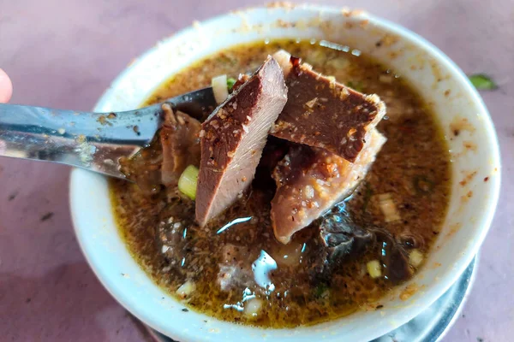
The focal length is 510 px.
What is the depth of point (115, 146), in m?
0.149
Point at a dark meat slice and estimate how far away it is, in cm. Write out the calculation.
Position in the image: (237, 139)
Opposite edges: (200, 223), (273, 59)
Size in the image = √((273 − 200)² + (223 − 59)²) = 180 px
Real size ≈ 4.6 cm
Distance from the camera = focal length × real size ÷ size in the image = 510 × 4.6 ÷ 180 = 13.0 cm
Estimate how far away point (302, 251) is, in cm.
13.6
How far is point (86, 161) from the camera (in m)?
0.143
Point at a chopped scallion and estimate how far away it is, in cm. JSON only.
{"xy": [188, 181], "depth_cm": 14.6}
